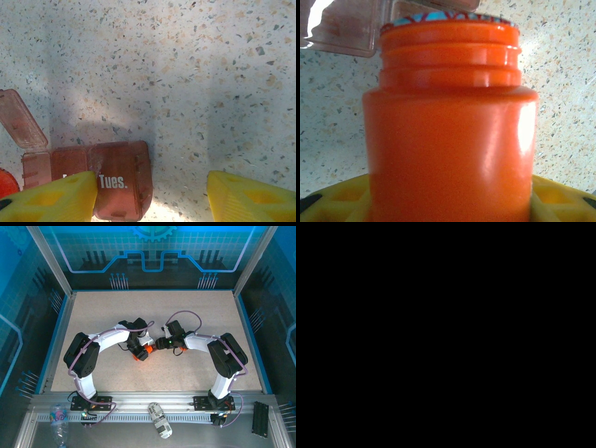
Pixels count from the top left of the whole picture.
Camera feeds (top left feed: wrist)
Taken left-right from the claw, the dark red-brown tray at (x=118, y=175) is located 1.8 centimeters to the left.
